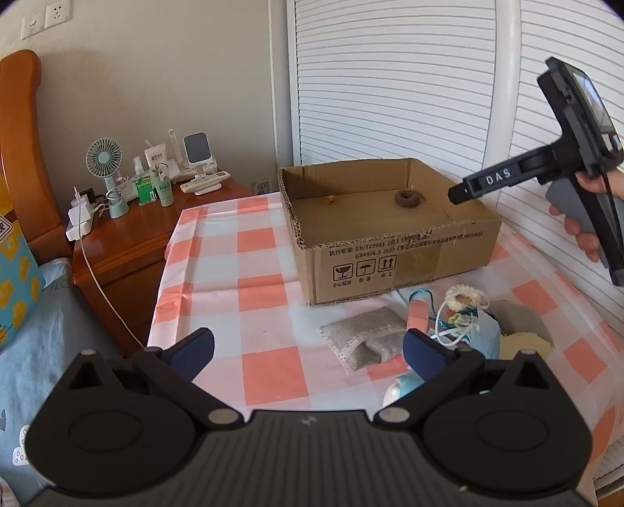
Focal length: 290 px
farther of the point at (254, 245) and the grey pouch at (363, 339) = point at (254, 245)
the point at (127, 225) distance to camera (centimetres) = 60.2
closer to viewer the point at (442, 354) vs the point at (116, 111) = point at (442, 354)
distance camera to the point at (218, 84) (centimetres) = 81.6
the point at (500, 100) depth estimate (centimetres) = 38.8
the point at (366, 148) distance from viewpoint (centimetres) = 79.0
